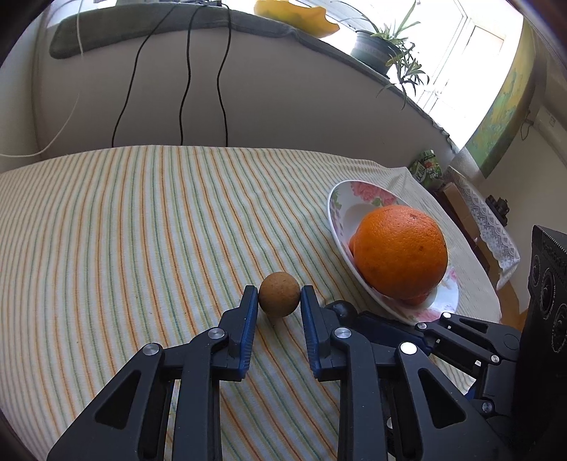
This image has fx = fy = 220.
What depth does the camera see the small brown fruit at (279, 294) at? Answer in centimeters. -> 11.4
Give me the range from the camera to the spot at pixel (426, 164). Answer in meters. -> 0.699
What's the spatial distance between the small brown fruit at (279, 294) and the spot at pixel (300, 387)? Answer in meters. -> 0.058
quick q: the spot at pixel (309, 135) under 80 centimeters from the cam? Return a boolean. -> True
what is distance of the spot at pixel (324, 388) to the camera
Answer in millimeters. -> 105
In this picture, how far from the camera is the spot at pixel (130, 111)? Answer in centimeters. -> 24.5
